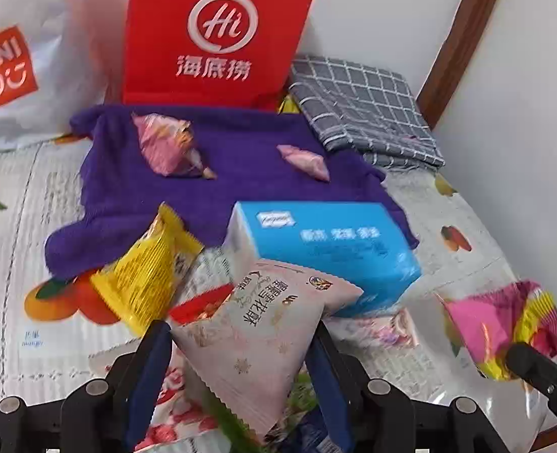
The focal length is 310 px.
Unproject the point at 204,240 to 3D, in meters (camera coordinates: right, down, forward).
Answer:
(-0.062, 0.011, 0.254)

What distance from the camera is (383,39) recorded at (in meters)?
0.55

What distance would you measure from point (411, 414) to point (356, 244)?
0.18m

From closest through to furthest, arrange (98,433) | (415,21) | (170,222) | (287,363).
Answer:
(98,433)
(287,363)
(170,222)
(415,21)

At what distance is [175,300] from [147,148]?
0.16 meters

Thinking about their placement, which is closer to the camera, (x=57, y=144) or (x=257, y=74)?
(x=57, y=144)

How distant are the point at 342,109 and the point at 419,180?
19.6 cm

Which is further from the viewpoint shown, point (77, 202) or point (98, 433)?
point (77, 202)

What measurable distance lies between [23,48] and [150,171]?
209 mm

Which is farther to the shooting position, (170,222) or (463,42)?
(463,42)

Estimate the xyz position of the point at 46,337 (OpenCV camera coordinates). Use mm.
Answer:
(-160, 76, 161)

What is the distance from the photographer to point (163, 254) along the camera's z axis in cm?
19.4

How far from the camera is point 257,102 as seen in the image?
1.388 ft

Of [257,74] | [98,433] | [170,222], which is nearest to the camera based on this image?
[98,433]

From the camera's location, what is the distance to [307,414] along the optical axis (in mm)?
161

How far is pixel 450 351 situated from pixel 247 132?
375mm

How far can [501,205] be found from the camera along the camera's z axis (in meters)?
0.59

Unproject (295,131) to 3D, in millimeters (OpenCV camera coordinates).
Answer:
(27, -140, 446)

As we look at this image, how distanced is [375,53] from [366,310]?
21.74 inches

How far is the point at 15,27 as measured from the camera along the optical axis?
0.566 ft

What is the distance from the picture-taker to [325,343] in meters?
0.10

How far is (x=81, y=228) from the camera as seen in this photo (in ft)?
0.64

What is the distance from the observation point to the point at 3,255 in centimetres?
18.4
